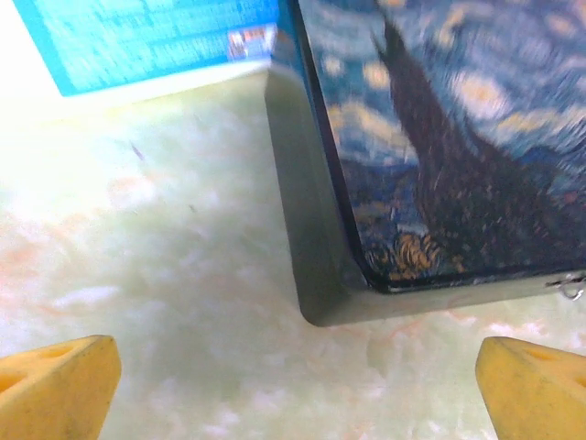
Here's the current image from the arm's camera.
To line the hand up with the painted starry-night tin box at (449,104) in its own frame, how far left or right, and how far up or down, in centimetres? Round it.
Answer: Shift 7cm to the right and 4cm up.
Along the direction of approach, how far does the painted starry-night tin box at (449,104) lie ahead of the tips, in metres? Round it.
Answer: Approx. 0.10m.
